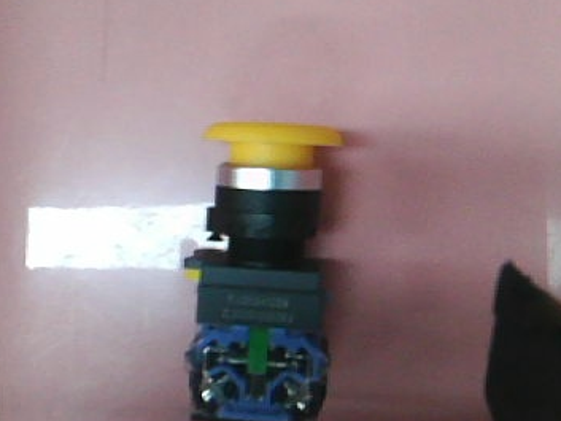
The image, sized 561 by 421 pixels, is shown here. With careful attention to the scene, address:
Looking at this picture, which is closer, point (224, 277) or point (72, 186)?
point (224, 277)

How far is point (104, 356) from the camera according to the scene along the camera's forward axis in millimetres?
240

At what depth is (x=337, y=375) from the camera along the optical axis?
23.9cm

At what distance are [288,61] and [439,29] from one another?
0.154 feet

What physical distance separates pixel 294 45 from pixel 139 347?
0.104 metres

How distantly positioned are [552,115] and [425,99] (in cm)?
3.7

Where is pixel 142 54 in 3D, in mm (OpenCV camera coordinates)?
(-44, -49, 242)

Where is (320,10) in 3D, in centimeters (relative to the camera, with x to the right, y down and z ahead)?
(1.3, -6.2, 24.2)

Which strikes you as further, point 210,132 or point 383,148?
point 383,148

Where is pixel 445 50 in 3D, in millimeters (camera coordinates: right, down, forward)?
(50, -49, 241)

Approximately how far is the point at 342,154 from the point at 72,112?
0.086m

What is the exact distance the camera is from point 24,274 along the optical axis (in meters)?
0.241

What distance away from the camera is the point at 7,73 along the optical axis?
0.796 ft

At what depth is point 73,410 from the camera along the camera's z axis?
0.239m

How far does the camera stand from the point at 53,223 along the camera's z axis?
0.241 metres

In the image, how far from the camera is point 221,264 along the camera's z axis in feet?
0.683

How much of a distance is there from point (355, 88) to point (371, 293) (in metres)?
0.062

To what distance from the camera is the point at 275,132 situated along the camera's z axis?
7.99 inches

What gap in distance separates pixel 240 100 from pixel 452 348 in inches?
3.79

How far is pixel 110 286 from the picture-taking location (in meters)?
0.241

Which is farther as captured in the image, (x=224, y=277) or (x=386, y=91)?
(x=386, y=91)
